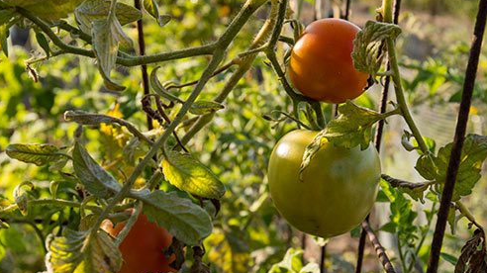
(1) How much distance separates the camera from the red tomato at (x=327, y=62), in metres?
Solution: The camera is 0.484 m from the red tomato at (x=327, y=62).
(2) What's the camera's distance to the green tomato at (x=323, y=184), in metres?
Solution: 0.469 m from the camera.
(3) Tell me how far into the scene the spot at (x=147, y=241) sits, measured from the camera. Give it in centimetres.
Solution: 52.0 cm from the camera.
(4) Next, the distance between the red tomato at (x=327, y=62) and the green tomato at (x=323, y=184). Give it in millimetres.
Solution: 77 mm
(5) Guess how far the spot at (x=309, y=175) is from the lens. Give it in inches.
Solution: Roughly 18.5 in.
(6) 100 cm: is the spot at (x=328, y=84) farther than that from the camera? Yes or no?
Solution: No.
